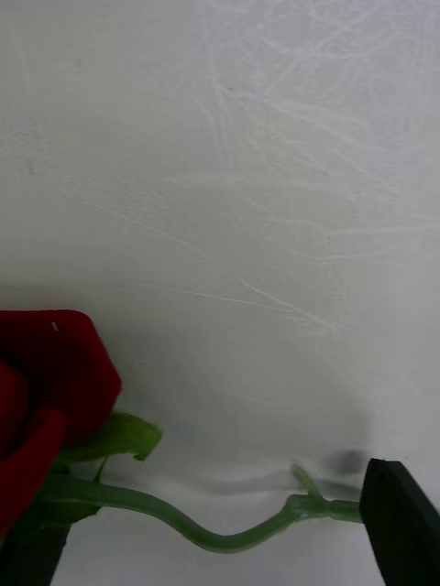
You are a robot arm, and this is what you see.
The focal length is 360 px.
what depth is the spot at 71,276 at 0.086 meters.
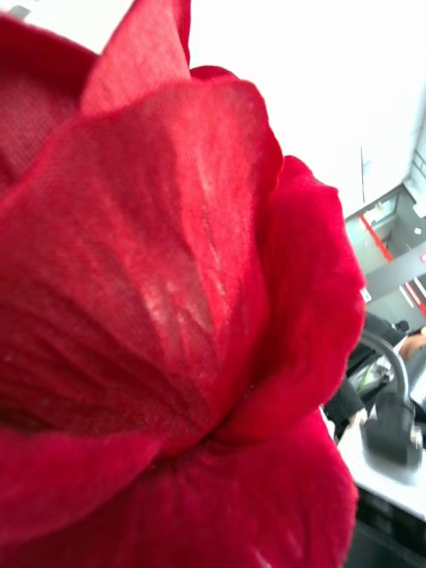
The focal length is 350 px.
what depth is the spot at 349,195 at 4.819 meters.
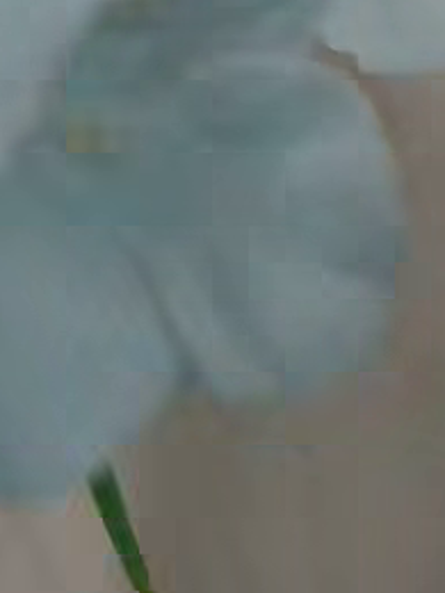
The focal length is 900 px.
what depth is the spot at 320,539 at 0.198 meters.
